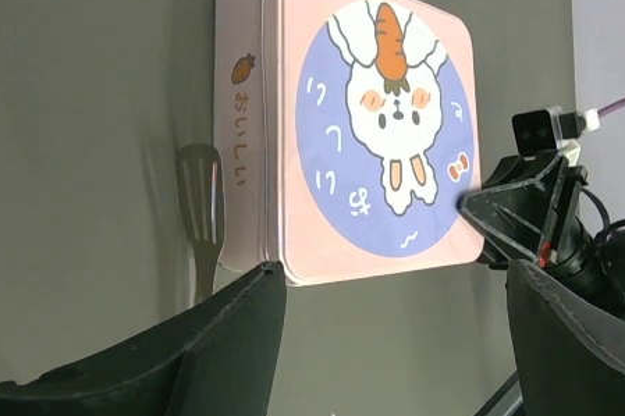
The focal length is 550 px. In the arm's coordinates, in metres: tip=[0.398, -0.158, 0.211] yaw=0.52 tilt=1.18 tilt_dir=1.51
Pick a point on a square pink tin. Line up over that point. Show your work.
Square pink tin: pixel (345, 112)
Spot straight below the gripper: (91, 247)
Gap right in the picture: about 0.118 m
Gap up in the picture: about 0.077 m
Picture right, in the arm's axes = (cos(yaw), sin(yaw)) = (cos(0.52), sin(0.52)) = (0.868, 0.497)
Picture up, in the arm's axes = (-sin(yaw), cos(yaw)) = (-0.497, 0.868)
Move = gap right * picture right + gap up * picture up = 0.118 * (0.868, 0.497) + 0.077 * (-0.497, 0.868) = (0.064, 0.125) m
Goal = tip + move = (0.398, -0.158) + (0.064, 0.125) = (0.462, -0.033) m
Length of the move = sqrt(0.064^2 + 0.125^2) = 0.140 m
Already lined up (within 0.02 m)? 0.140 >= 0.02, so no
